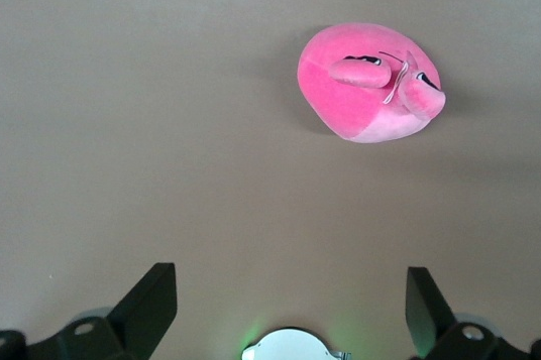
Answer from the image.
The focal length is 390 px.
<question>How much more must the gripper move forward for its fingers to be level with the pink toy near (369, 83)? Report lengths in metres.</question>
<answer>Roughly 0.235 metres.</answer>
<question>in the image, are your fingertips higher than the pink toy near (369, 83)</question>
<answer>No.</answer>
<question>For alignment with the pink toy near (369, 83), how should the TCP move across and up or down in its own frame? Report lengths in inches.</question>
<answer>Right 2.5 inches and up 4.0 inches.</answer>
